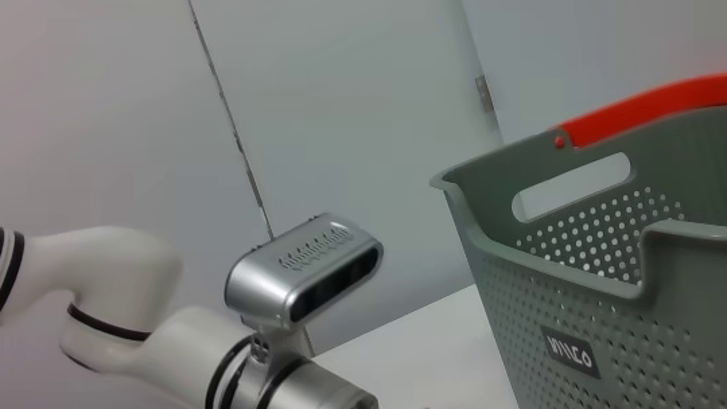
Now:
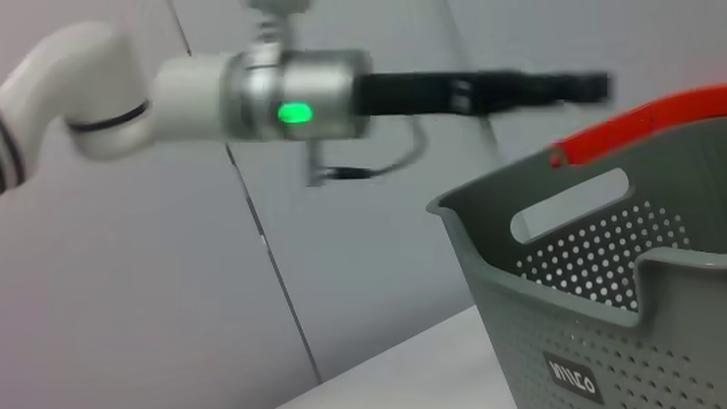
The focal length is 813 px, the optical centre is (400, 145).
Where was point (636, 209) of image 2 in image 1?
[636, 194]
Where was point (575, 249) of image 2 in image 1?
[575, 231]
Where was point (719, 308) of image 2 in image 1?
[723, 282]
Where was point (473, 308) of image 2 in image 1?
[473, 285]
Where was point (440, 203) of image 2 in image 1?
[444, 178]
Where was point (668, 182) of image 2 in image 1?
[670, 168]
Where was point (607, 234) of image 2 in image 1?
[607, 218]
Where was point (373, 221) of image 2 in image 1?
[372, 198]
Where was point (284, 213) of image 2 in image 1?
[284, 186]
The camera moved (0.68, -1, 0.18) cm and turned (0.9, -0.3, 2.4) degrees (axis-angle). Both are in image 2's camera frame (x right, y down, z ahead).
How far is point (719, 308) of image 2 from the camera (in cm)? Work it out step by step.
In image 1: (723, 282)
Lens distortion: small
With the camera's turn undone = (723, 282) rotated by (-0.9, 0.3, -2.4) degrees = (735, 282)
Parallax in y = 282 - 308 = -26 px
Pixels from centre = 282 - 145 = 137 px
Depth = (focal length * move down - pixels from centre * move ahead) / parallax = (813 * (-1) - 137 * 0.18) / (-26) = (-813 - 24.66) / (-26) = -837.66 / (-26) = 32.2 cm
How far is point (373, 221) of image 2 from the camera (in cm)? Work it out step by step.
In image 1: (372, 198)
Lens distortion: small
With the camera's turn undone = (372, 198) rotated by (-0.9, 0.3, -2.4) degrees = (379, 212)
Parallax in y = 212 - 221 = -9 px, too small to triangulate
Estimated depth: about 96.1 cm
